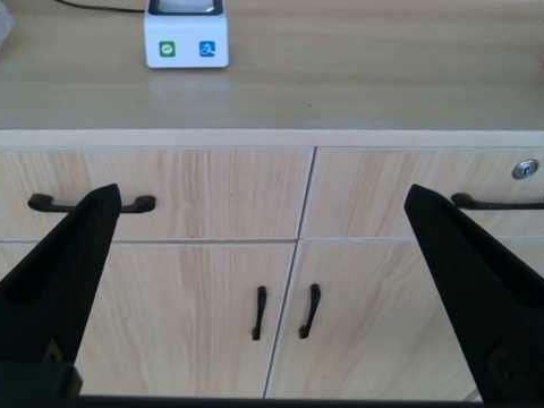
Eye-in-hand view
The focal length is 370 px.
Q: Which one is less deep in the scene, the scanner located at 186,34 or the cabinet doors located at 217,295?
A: scanner
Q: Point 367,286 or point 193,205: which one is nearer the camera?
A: point 193,205
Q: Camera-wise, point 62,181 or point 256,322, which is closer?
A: point 62,181
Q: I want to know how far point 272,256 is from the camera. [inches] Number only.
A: 17.9
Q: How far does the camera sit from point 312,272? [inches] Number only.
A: 19.0
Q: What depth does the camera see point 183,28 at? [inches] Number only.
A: 15.6
